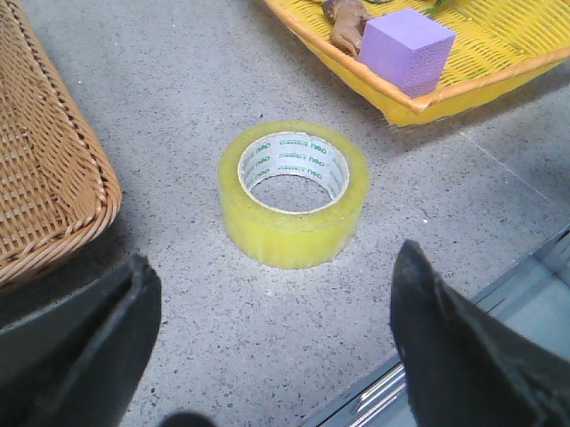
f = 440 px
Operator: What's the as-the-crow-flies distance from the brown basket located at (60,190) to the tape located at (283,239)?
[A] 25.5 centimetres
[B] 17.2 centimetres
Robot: B
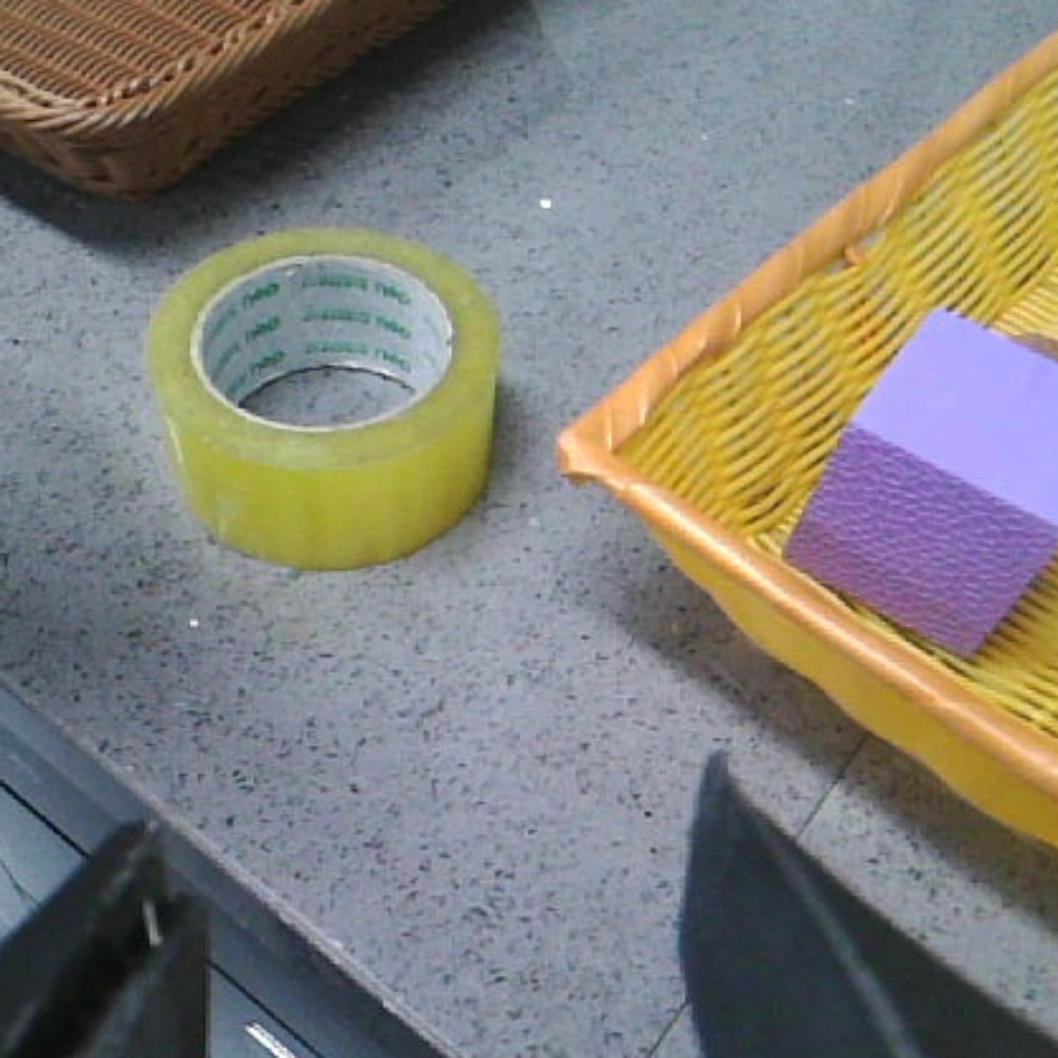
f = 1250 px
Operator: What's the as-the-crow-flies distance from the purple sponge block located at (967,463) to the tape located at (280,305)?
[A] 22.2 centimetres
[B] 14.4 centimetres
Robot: A
